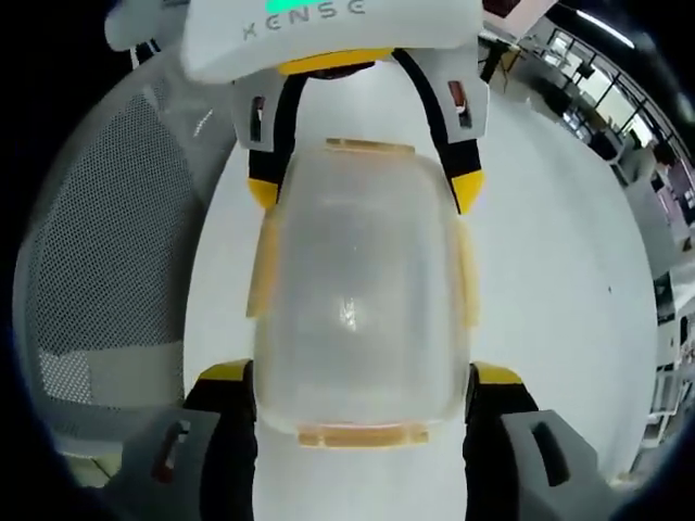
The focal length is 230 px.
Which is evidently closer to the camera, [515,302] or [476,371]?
[476,371]

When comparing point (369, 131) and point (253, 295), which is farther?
point (369, 131)

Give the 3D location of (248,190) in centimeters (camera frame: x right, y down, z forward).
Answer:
(-11.2, -7.6, 21.1)

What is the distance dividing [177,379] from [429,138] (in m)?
0.405

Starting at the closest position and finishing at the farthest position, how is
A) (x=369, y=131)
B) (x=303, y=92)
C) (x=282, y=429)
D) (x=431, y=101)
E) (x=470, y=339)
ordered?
(x=431, y=101), (x=282, y=429), (x=470, y=339), (x=369, y=131), (x=303, y=92)

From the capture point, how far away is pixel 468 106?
0.078 metres

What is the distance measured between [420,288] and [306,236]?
11.3cm

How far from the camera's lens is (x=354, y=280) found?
0.199 m

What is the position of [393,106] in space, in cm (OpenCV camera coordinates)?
(5.5, -23.3, 28.1)

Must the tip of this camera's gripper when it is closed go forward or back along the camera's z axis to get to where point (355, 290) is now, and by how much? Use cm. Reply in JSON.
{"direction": "forward", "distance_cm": 7.0}

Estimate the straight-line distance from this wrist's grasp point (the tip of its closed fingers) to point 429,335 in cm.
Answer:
8.3

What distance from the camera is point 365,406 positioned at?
0.548ft

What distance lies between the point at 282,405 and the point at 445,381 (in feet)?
0.473

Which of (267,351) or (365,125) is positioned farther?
(365,125)

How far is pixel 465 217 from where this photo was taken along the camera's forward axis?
0.719 feet

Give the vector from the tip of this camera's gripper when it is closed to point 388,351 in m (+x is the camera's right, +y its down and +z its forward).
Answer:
(0.016, 0.018, 0.057)

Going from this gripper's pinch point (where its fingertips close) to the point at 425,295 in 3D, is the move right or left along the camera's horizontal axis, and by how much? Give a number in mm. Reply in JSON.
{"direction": "right", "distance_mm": 51}

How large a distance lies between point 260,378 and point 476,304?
20.6 cm

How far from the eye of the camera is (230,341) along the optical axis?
0.162 metres

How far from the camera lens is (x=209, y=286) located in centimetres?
17.6

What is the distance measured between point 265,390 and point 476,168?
0.222 metres

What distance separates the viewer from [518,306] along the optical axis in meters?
0.190

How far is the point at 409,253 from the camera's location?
0.208m

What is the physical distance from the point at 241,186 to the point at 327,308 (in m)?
0.156

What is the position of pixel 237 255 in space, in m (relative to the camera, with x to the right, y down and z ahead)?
(-0.107, -0.008, 0.187)

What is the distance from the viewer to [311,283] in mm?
197

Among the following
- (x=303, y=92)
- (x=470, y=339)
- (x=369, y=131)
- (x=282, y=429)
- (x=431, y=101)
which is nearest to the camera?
(x=431, y=101)
